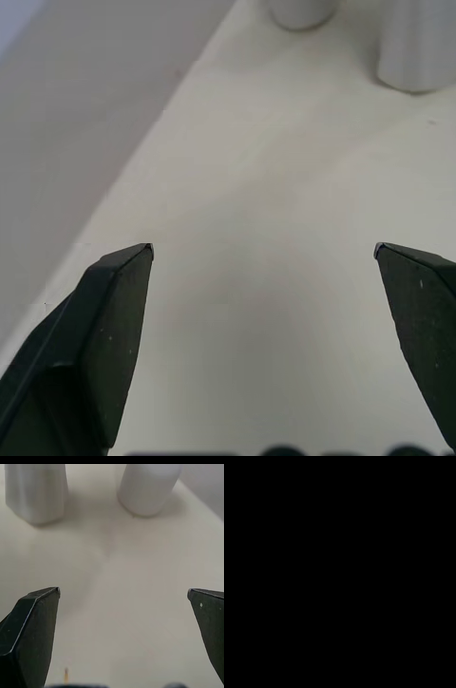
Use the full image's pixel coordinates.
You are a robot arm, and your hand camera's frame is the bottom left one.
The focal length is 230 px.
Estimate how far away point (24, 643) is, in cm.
6.2
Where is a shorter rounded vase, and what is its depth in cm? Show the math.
Location: (149, 476)
Endpoints: (127, 465), (173, 486)
Apparent size = √((173 - 127)² + (486 - 465)²) = 51 px
True size ≈ 7.1 cm
Distance from the camera = focal length · true size / apparent size = 230 · 7.1 / 51 = 32.0 cm
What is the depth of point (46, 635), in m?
0.08
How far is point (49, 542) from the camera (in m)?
0.31
